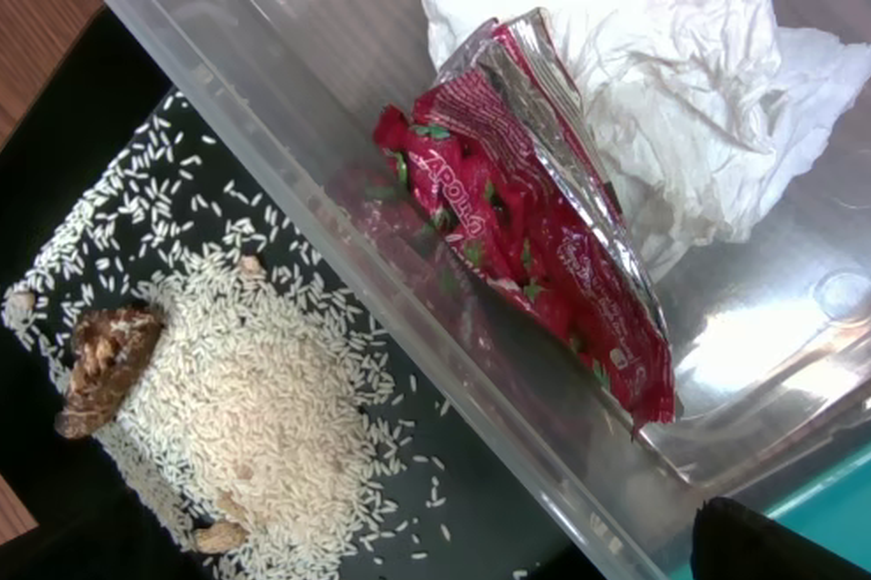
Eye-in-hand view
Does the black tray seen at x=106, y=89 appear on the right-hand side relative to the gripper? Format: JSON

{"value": false}

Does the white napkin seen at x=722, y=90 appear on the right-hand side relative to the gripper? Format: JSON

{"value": true}

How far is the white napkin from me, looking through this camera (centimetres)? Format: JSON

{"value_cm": 16.3}

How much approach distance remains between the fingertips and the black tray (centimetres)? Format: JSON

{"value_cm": 17.3}

